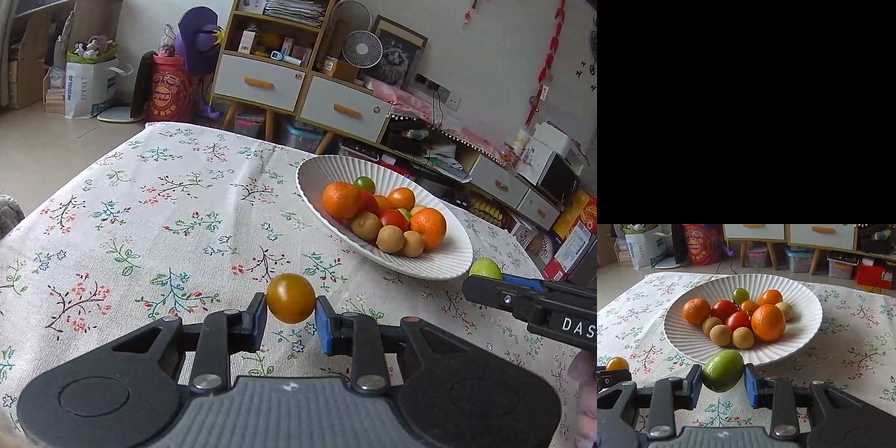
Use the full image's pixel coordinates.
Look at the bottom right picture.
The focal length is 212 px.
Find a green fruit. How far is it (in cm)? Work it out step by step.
Pixel: (723, 374)
Edges: (706, 388), (740, 354)
Size in pixels = √((740 - 706)² + (388 - 354)²) = 48 px
True size ≈ 3.2 cm
Depth = focal length · true size / size in pixels = 212 · 3.2 / 48 = 14.1 cm
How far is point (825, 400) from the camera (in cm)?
7.0
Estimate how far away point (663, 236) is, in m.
1.461
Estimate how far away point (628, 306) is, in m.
0.414
